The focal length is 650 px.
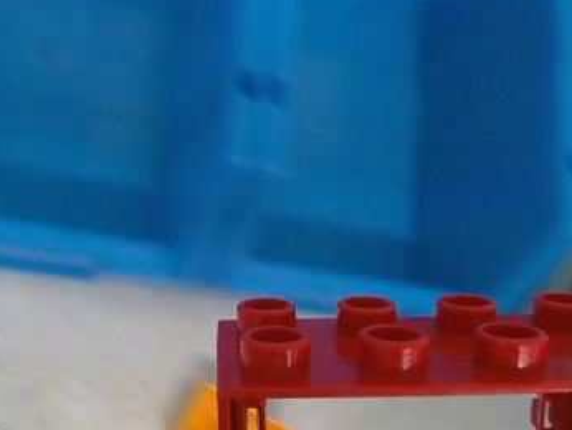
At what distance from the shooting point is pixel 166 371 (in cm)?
31.1

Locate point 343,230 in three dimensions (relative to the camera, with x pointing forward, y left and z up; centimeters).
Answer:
(36.6, -3.1, -0.9)

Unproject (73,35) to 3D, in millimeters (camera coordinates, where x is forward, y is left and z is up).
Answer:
(329, 109, 92)

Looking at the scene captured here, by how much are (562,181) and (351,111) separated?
13.3cm

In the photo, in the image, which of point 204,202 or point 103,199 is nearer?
point 204,202

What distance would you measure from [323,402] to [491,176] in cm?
14.4

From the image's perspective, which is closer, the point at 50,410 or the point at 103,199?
the point at 50,410

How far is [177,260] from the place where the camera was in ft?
0.864

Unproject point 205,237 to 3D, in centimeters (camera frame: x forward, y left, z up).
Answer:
(25.0, 3.1, -0.9)

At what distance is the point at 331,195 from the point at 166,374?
0.134 m

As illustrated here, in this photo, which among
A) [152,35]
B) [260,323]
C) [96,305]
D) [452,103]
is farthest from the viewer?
[452,103]

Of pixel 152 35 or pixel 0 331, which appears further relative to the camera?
pixel 152 35

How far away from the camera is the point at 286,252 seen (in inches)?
13.76

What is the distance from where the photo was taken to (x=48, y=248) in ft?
0.816

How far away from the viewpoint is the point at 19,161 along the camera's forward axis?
30.3 centimetres

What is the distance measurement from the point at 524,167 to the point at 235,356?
255 millimetres

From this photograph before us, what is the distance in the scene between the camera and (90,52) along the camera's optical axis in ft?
1.084

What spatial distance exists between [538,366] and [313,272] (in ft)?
0.672

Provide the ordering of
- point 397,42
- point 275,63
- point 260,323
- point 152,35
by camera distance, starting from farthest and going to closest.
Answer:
1. point 397,42
2. point 152,35
3. point 275,63
4. point 260,323

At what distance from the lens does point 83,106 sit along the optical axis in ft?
1.056

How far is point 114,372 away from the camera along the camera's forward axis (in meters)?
0.301

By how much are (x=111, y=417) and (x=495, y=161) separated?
0.735 ft

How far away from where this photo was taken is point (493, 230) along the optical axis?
0.324 m
